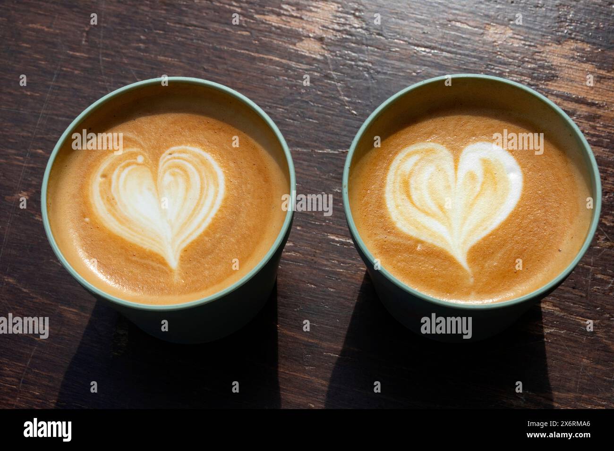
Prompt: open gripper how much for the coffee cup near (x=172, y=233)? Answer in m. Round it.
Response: 0.09

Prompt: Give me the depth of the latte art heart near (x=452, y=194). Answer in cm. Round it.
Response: 37

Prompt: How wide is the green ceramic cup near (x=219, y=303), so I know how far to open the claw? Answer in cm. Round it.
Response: 9

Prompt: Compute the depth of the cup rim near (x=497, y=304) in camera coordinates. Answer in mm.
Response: 339

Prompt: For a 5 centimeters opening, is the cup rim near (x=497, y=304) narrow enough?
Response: No

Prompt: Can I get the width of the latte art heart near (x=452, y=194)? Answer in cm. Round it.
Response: 5

